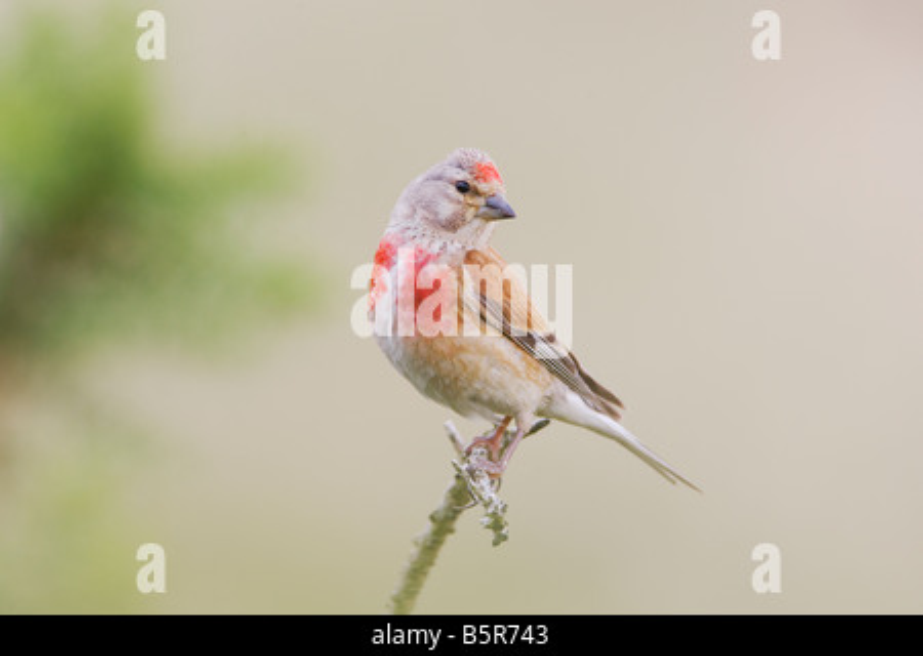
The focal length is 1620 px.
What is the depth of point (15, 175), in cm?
37.0
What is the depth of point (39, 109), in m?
0.367
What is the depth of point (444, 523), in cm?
43.2
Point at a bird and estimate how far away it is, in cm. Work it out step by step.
Location: (480, 316)
Endpoints: (398, 197), (694, 488)
Apparent size = sqrt((694 - 398)^2 + (488 - 197)^2) = 415 px
Real size: about 12.7 cm
Depth = focal length * real size / apparent size = 1620 * 12.7 / 415 = 49.6 cm
